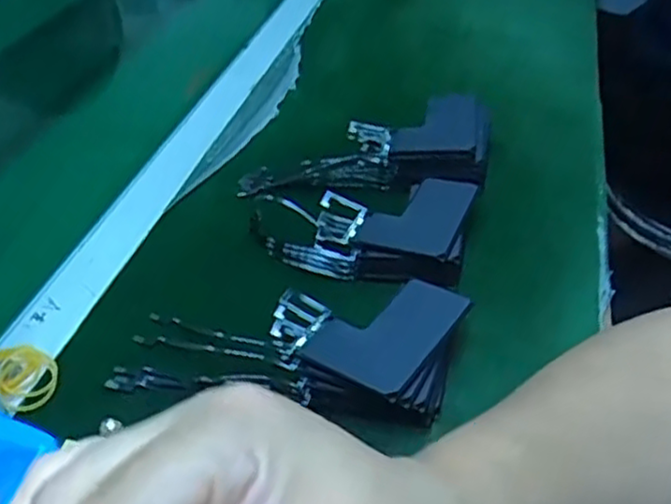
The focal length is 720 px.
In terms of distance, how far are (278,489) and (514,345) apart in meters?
0.255

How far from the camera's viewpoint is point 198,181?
1.782 ft

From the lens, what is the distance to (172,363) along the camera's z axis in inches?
15.37

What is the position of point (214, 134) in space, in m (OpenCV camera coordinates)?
(-0.100, -0.098, 0.599)

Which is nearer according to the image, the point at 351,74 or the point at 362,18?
the point at 351,74

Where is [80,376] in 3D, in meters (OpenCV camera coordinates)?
(-0.140, 0.068, 0.396)

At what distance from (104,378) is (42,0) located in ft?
4.895

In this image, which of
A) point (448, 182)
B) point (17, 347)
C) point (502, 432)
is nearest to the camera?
point (502, 432)

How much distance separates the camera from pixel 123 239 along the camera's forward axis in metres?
0.491

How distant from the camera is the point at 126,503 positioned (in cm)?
14.8

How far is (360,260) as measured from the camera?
1.408 feet

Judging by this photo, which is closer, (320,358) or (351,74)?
(320,358)

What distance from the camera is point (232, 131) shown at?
60.0 cm

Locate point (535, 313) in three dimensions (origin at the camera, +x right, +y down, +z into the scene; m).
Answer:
(0.114, 0.035, 0.409)

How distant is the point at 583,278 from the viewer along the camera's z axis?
0.427 meters

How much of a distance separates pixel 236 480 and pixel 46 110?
189.5 centimetres

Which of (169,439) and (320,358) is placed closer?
(169,439)

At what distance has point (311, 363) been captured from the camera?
35.0 centimetres

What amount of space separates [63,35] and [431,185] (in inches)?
60.33

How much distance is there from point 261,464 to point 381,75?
62.6cm

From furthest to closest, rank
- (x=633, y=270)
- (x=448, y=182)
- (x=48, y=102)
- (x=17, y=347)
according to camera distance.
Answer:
1. (x=48, y=102)
2. (x=633, y=270)
3. (x=448, y=182)
4. (x=17, y=347)

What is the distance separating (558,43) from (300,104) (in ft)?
0.849

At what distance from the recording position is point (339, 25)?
839 mm
